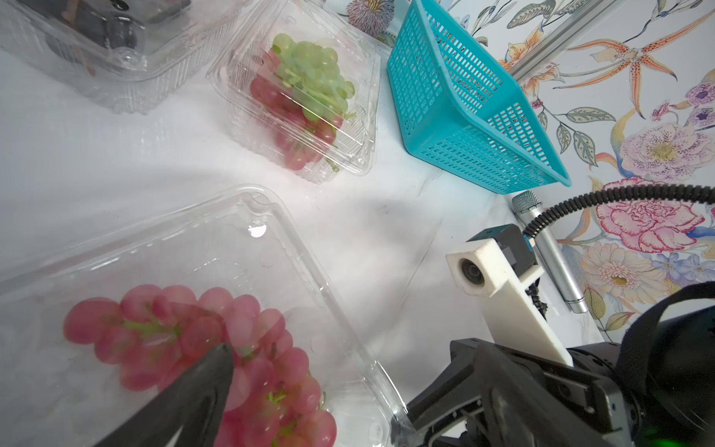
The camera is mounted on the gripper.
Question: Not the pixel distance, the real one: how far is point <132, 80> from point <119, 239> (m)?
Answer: 0.08 m

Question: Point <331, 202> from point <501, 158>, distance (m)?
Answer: 0.27 m

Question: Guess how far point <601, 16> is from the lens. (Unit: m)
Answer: 0.56 m

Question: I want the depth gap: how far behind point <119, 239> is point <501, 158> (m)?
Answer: 0.21 m

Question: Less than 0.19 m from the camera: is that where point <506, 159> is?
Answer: nope

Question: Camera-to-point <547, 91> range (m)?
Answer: 0.64 m

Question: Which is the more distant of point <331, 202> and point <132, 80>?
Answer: point <331, 202>

